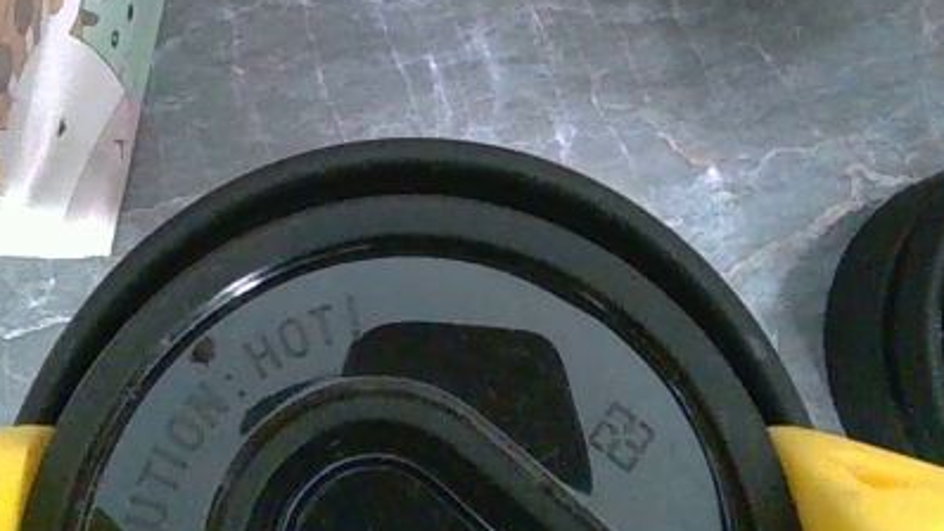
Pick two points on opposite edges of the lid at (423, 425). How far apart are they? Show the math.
Physical size ~ 6.6 cm
Edge pixels: (58, 425), (764, 425)
Apparent size = 764 - 58 = 706 px
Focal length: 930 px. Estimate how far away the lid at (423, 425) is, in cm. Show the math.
Depth = focal length * physical size / apparent size = 930 * 6.6 / 706 = 8.7 cm
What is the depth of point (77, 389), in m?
0.087
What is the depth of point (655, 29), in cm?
22.6
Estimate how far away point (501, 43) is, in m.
0.225
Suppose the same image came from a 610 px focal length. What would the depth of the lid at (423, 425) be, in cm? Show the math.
Depth = focal length * physical size / apparent size = 610 * 6.6 / 706 = 5.7 cm
